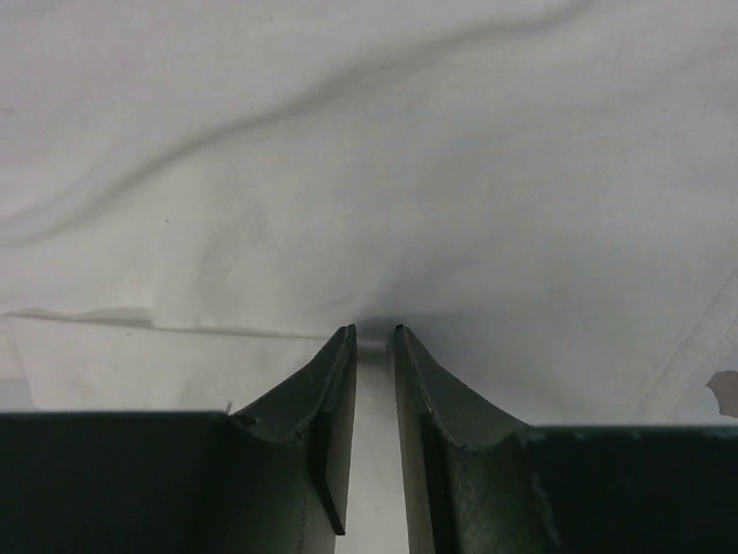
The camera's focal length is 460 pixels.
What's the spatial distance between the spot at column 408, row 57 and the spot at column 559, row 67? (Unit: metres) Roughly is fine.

0.04 metres

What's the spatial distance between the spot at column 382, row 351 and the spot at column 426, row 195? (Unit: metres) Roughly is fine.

0.06 metres

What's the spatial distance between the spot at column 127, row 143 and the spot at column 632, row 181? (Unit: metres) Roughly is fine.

0.15 metres

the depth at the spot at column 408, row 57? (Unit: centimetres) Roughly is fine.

12 centimetres

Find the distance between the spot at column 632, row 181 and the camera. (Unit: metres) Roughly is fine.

0.12 metres

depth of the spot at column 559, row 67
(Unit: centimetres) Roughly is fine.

11 centimetres

